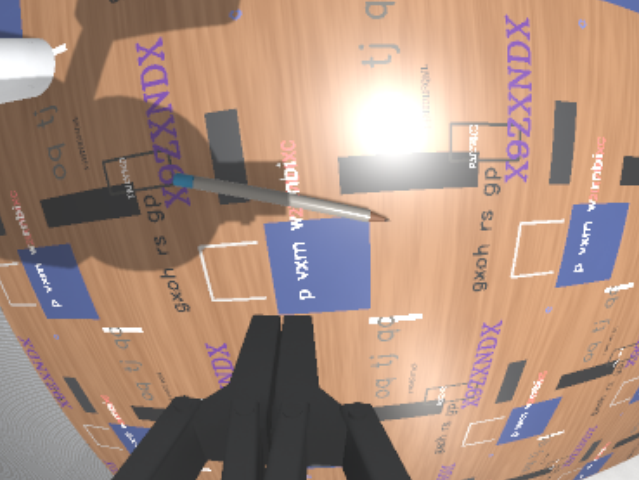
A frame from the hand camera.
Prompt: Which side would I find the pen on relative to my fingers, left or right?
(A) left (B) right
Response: A

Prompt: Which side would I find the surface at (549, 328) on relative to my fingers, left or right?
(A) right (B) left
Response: A

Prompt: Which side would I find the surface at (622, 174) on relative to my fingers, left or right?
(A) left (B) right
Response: B

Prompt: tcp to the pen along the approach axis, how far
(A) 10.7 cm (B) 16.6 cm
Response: A

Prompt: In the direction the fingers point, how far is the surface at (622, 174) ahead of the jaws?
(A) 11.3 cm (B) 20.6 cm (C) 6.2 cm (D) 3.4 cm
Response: A

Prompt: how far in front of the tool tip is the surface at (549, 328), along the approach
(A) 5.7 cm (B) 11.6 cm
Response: B

